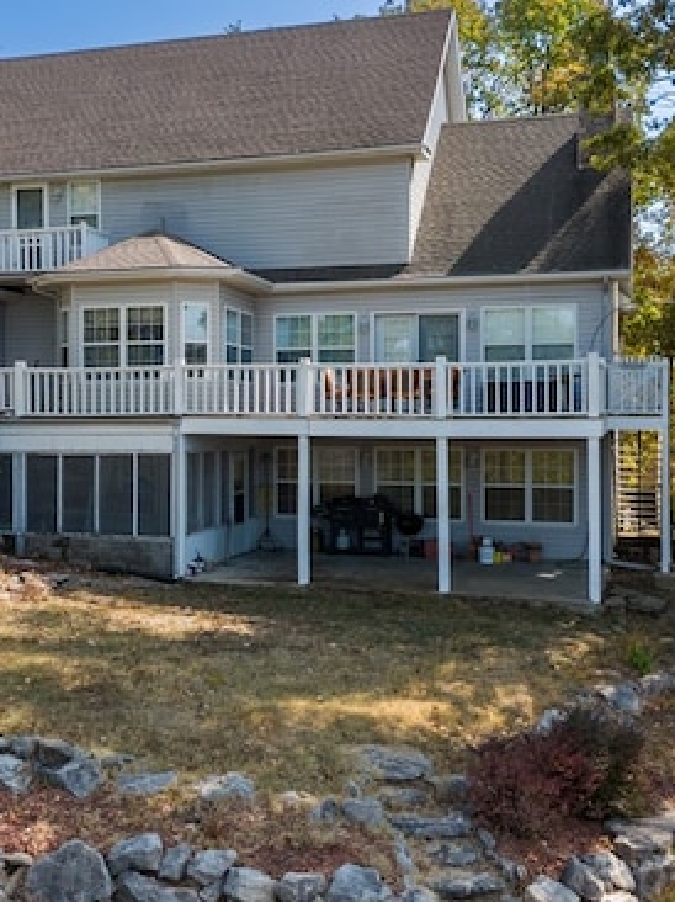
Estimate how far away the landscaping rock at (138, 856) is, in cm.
572.3
